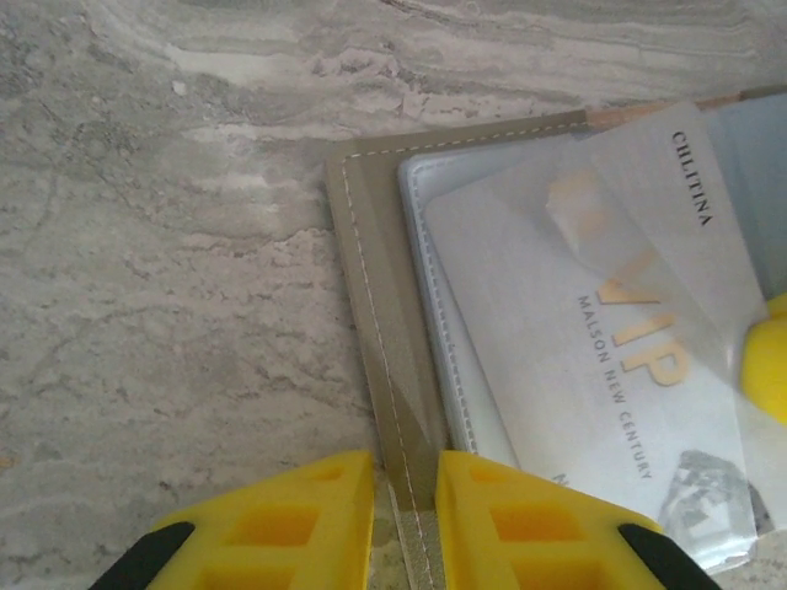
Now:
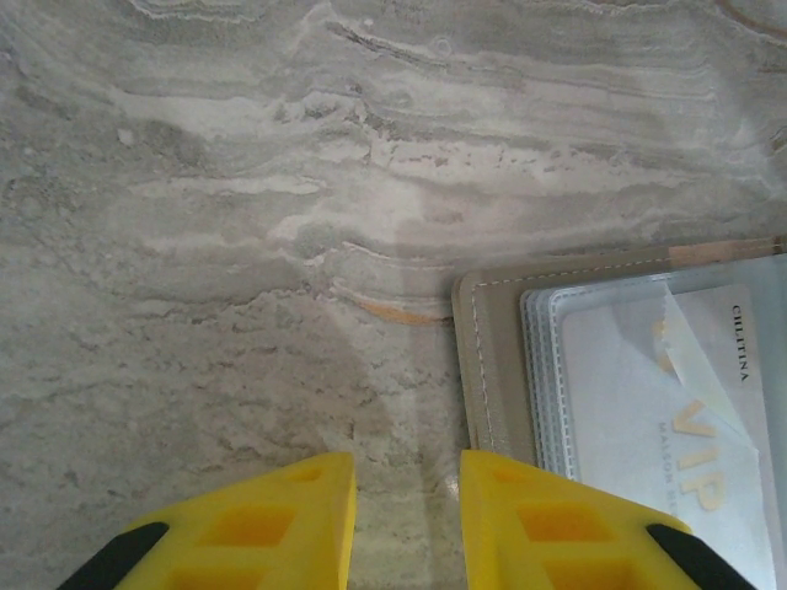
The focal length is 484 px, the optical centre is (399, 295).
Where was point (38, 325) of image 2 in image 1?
[98, 252]
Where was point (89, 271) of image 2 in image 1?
[143, 205]
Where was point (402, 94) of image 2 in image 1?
[433, 51]
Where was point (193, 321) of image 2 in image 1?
[235, 255]
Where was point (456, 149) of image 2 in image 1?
[486, 102]
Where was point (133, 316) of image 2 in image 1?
[181, 248]
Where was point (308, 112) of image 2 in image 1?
[343, 67]
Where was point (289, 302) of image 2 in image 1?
[325, 241]
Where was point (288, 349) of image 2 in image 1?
[322, 285]
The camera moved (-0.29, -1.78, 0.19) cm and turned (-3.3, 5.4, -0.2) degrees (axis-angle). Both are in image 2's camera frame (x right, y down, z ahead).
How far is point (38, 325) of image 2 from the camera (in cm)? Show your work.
Same point in image 1: (98, 252)
Lens distortion: small
Without the rotation = (98, 252) rotated by (3.3, -5.4, 0.2) degrees = (28, 219)
Disparity in y = 219 − 325 = -106 px
Pixels from centre = 219 − 295 = -76 px
Depth = (focal length × move down − pixels from centre × move ahead) / disparity = (484 × (-1.78) − (-76) × 0.19) / (-106) = (-861.52 − (-14.44)) / (-106) = -847.08 / (-106) = 8.0 cm
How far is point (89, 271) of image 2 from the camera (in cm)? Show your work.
Same point in image 1: (143, 205)
Lens distortion: small
Without the rotation = (143, 205) rotated by (3.3, -5.4, 0.2) degrees = (78, 169)
Disparity in y = 169 − 271 = -102 px
Pixels from centre = 169 − 295 = -126 px
Depth = (focal length × move down − pixels from centre × move ahead) / disparity = (484 × (-1.78) − (-126) × 0.19) / (-102) = (-861.52 − (-23.94)) / (-102) = -837.58 / (-102) = 8.2 cm
